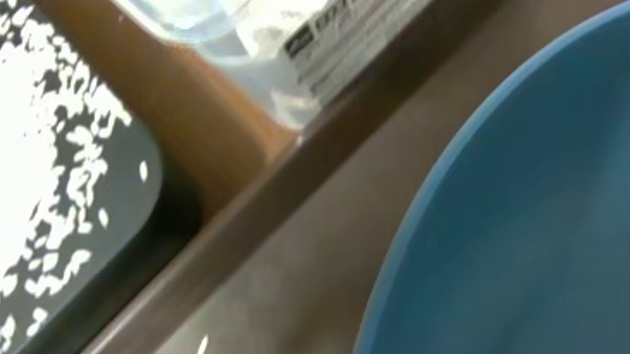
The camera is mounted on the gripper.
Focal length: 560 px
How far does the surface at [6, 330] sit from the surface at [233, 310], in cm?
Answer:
About 10.4 cm
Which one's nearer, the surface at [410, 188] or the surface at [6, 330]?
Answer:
The surface at [410, 188]
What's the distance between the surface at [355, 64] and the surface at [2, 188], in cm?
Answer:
About 17.2 cm
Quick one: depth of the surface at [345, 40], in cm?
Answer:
About 18.2 cm
